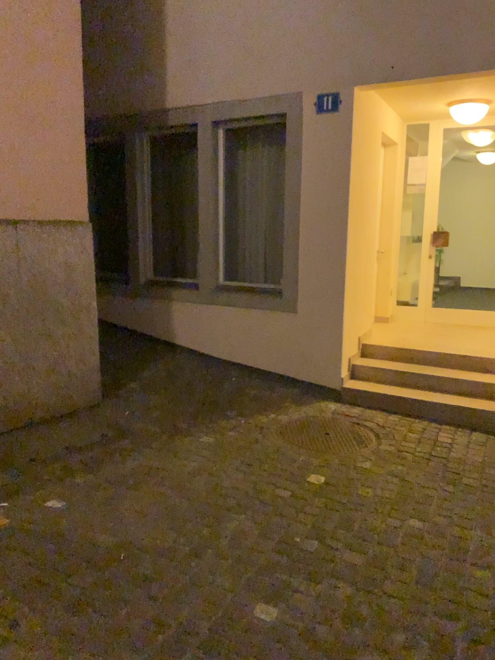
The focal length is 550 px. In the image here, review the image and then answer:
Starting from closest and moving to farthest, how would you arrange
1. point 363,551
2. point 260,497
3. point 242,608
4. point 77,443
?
1. point 242,608
2. point 363,551
3. point 260,497
4. point 77,443

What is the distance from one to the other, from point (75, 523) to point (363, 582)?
1.31m

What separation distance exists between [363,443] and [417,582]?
1.48 metres

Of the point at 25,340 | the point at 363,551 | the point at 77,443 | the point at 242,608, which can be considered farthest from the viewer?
the point at 25,340

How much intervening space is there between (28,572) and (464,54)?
4277mm

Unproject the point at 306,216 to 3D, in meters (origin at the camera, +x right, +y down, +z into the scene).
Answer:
(0.52, -0.92, 4.76)

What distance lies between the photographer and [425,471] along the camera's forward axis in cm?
333

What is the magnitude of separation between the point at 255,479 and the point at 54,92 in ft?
9.56

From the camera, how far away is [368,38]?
428 centimetres

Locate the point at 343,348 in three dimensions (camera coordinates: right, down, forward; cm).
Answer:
(85, 22, 486)

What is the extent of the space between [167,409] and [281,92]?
2.87 metres

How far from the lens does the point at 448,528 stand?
270cm

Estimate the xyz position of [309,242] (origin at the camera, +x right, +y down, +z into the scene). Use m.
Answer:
(0.55, -0.70, 4.79)

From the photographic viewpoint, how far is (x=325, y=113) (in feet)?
14.9

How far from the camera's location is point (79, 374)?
165 inches

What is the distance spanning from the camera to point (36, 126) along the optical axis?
3.71 m

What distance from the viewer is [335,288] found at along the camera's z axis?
472 cm

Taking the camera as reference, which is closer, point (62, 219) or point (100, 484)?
point (100, 484)

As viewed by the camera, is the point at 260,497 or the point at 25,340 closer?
the point at 260,497

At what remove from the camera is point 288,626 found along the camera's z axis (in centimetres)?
201

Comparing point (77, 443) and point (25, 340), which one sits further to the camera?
point (25, 340)

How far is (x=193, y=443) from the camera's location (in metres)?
3.59

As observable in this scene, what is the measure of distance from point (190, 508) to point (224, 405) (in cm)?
166
